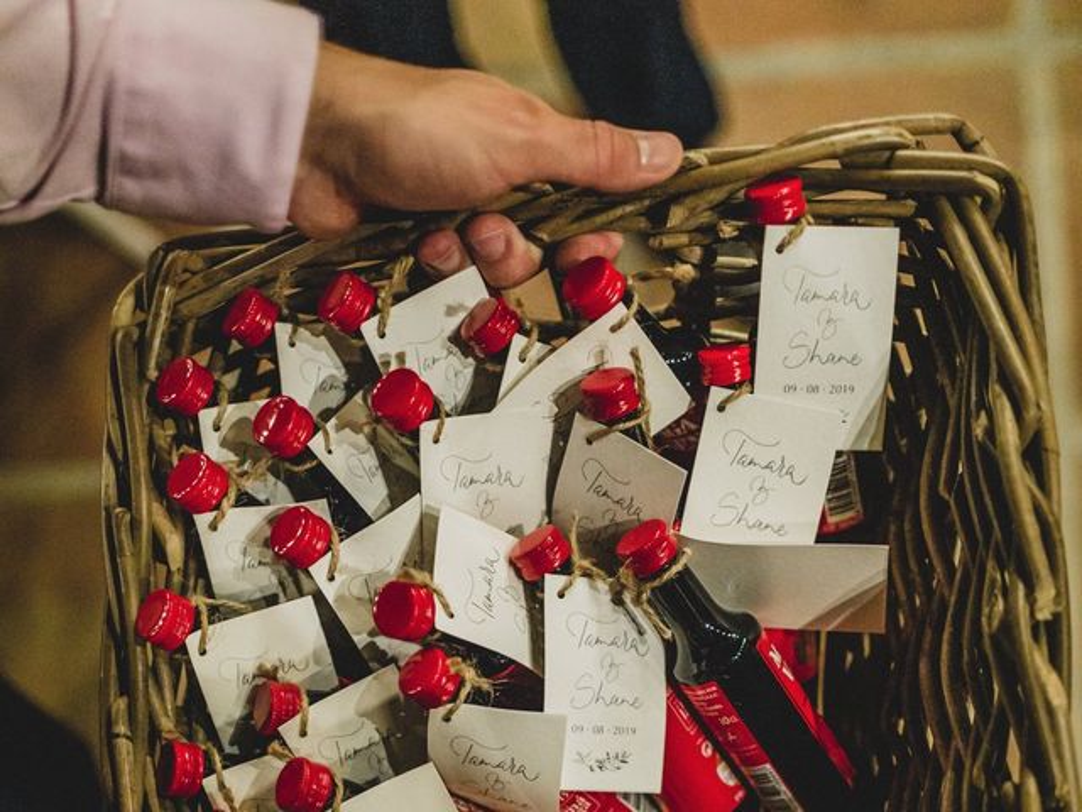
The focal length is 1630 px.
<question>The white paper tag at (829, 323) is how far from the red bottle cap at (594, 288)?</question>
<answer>9.8 cm.</answer>
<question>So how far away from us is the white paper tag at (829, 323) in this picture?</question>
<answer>67.6 cm.</answer>
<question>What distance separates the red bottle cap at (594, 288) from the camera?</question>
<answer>67.1 cm.</answer>
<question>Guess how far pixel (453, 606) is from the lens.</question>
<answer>67.7 cm.</answer>
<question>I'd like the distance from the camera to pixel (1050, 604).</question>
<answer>62.2 cm.</answer>
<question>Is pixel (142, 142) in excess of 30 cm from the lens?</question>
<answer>Yes.</answer>
